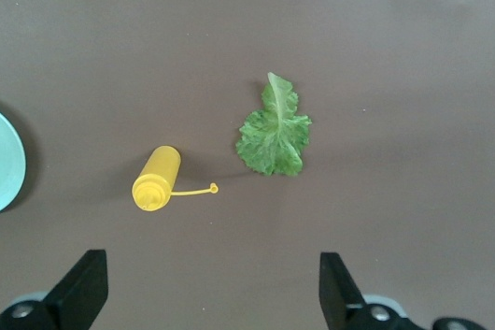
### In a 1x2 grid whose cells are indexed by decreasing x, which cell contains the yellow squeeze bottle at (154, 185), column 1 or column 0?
column 1

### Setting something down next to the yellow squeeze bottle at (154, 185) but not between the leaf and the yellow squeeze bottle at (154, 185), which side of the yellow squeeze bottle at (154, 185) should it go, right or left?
left

